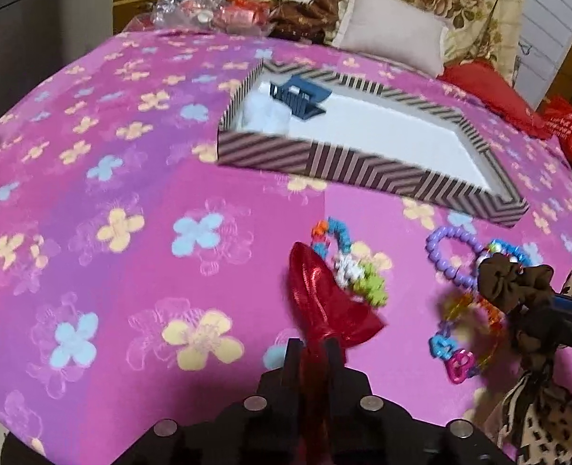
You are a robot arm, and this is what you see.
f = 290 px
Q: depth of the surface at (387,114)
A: Approx. 39.0 centimetres.
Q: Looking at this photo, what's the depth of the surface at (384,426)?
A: Approx. 5.9 centimetres.
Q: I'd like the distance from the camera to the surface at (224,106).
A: Approx. 33.5 centimetres.
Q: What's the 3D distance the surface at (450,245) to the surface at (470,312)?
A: Approx. 6.7 centimetres.
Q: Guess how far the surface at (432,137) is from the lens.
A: Approx. 37.2 centimetres.
